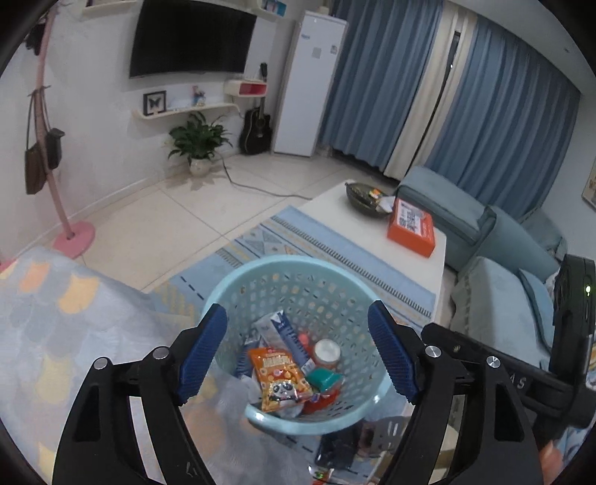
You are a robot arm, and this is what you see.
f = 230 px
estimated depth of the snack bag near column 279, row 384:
0.308 meters
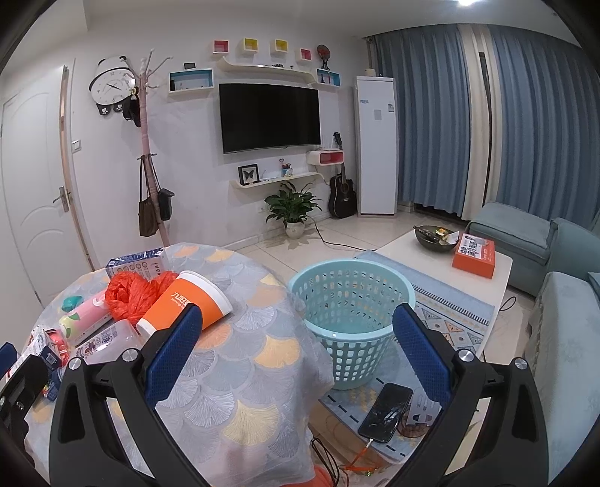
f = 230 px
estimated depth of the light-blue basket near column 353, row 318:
0.601 meters
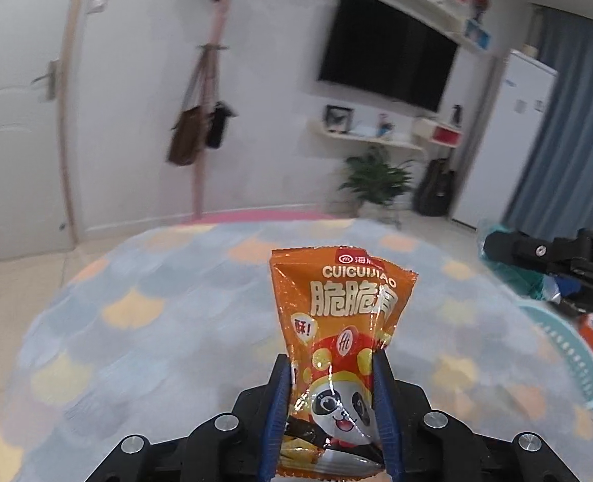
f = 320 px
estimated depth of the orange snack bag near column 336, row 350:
0.108 meters
